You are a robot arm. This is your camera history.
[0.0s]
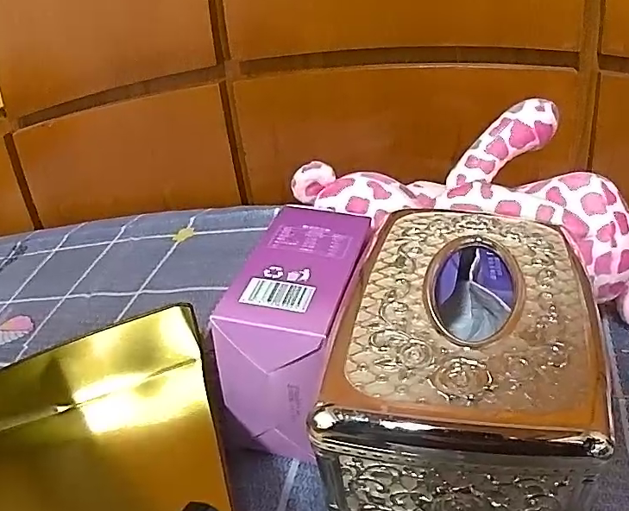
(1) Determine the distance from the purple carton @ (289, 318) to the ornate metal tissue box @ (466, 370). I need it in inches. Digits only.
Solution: 3.6
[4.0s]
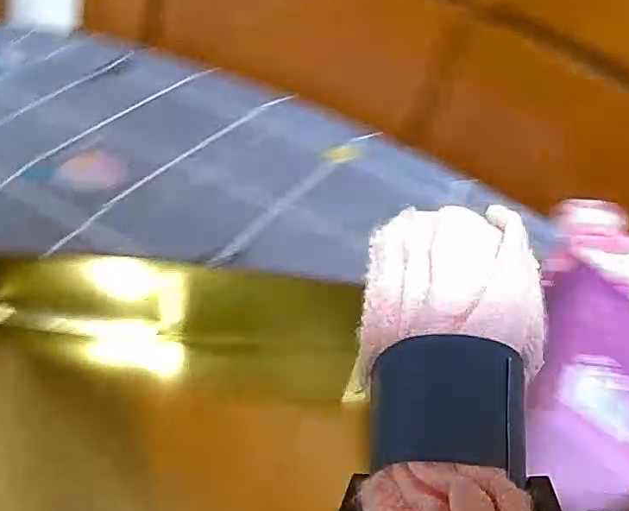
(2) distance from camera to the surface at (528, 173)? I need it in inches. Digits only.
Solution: 18.7
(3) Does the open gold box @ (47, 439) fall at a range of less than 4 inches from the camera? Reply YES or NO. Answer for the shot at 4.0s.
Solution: NO
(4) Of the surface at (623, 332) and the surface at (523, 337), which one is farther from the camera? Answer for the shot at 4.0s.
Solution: surface at (623, 332)
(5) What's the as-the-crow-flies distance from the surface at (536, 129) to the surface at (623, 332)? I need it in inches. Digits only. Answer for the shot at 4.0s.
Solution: 11.9
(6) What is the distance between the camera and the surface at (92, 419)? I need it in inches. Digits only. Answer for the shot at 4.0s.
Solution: 9.3
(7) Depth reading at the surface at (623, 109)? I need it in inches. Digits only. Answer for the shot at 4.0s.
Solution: 15.6
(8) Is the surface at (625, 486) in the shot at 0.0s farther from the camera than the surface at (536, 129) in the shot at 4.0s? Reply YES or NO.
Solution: NO
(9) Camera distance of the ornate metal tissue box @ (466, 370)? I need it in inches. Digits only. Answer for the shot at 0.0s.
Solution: 7.4
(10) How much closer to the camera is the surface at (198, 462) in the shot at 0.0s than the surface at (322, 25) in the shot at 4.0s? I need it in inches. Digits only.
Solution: 8.2
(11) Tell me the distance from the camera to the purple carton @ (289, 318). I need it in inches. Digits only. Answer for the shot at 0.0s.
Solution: 9.7
